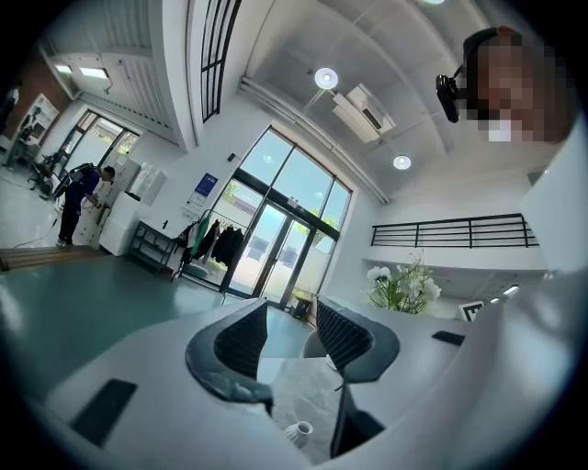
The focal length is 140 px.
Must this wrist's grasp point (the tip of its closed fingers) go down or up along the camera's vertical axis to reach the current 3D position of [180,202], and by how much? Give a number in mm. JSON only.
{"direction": "up", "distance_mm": 613}

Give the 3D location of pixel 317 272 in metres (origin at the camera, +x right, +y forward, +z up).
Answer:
(0.739, 3.995, -1.213)

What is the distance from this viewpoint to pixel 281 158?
3588 millimetres

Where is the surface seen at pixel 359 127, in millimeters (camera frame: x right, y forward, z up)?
(1839, 3043, 2874)

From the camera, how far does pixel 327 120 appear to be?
373.8 cm

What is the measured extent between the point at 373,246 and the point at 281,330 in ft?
12.85

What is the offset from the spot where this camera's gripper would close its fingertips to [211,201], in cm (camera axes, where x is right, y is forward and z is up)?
(-160.7, 237.4, 65.2)

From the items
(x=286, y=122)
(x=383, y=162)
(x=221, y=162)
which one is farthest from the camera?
(x=383, y=162)

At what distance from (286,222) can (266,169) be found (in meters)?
1.48

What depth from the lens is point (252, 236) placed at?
10.419ft

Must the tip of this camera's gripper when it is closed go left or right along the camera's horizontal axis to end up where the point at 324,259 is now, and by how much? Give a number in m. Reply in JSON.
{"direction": "right", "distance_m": 0.981}

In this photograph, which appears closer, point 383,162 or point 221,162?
point 221,162

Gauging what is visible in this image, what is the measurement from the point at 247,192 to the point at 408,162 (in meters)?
4.55

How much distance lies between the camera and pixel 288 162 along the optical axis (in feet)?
12.09

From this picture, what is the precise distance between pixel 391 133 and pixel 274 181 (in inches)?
164.39

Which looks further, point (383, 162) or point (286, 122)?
point (383, 162)

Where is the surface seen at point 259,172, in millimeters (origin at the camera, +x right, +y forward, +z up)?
(-832, 3280, 1504)

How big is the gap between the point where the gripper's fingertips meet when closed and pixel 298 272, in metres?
3.72

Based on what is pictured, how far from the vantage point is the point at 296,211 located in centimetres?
368.2

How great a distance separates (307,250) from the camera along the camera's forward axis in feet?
12.56

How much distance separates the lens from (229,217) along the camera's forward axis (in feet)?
9.59

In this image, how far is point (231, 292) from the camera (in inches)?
112.60

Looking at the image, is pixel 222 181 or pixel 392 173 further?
pixel 392 173

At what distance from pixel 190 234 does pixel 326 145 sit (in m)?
4.11

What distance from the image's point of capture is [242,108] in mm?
2785

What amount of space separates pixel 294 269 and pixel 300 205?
1780 millimetres

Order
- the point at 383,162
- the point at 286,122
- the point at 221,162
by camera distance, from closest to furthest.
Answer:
the point at 221,162
the point at 286,122
the point at 383,162
